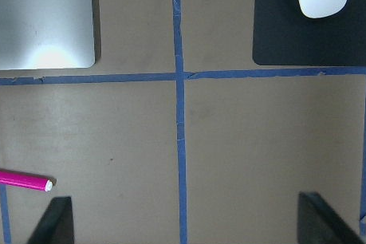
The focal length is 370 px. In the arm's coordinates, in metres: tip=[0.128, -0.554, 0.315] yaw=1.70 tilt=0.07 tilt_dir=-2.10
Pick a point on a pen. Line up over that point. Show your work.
Pen: at (2, 176)
Where the gripper would land: (178, 96)
Gap right in the image ≈ -0.240 m
Gap up in the image ≈ -0.106 m
Image right, in the arm's axes = (cos(yaw), sin(yaw)) = (cos(1.70), sin(1.70)) = (-0.129, 0.992)
Image up, in the arm's axes = (-sin(yaw), cos(yaw)) = (-0.992, -0.129)
Move = gap right × image right + gap up × image up = -0.240 × (-0.129, 0.992) + (-0.106) × (-0.992, -0.129) = (0.136, -0.224) m
Goal = tip + move = (0.128, -0.554) + (0.136, -0.224) = (0.264, -0.778) m
Length of the move = √(0.136² + (-0.224)²) = 0.262 m
Lined up before the move (within 0.02 m)? 0.262 ≥ 0.02, so no
